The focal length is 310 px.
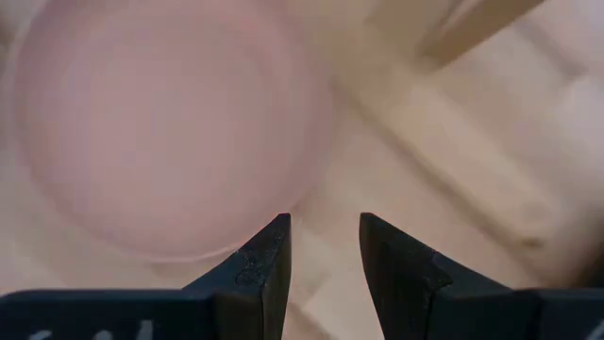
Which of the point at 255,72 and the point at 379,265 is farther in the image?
the point at 255,72

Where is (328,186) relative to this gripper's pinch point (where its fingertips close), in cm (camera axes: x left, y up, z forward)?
(-1.0, 0.8, 11.0)

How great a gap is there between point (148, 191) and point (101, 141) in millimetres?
47

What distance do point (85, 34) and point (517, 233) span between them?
1.122 feet

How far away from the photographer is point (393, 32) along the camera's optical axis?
0.224 metres

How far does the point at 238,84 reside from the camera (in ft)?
0.709

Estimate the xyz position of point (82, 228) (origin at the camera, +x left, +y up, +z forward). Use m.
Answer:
(0.148, -0.038, 0.208)

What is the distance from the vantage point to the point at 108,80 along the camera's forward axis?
21.1 cm

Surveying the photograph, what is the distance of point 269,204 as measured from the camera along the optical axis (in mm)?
216

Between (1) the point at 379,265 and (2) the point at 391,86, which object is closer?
(1) the point at 379,265

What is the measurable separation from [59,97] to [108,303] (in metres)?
0.234

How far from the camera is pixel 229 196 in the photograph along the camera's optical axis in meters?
0.214

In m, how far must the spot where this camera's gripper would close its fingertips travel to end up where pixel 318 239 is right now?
0.112

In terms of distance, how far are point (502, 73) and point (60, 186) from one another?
0.327 meters

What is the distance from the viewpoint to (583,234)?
23.1cm

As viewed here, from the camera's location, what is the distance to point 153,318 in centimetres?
3.6

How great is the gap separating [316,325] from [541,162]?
8.11 inches

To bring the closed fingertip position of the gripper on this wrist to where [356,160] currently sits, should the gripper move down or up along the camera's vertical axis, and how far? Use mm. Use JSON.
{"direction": "up", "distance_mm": 27}

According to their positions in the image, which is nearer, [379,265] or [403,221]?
[379,265]

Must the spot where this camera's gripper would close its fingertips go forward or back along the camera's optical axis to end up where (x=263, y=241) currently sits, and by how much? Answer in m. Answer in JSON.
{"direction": "back", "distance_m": 0.028}

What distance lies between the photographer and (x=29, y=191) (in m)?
0.206

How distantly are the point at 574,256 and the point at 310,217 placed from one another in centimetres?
20.2

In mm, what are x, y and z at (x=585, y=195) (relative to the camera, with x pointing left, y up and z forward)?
(-217, -18, 231)

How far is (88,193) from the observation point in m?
0.208

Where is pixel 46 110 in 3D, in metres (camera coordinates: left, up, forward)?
(0.173, 0.042, 0.208)
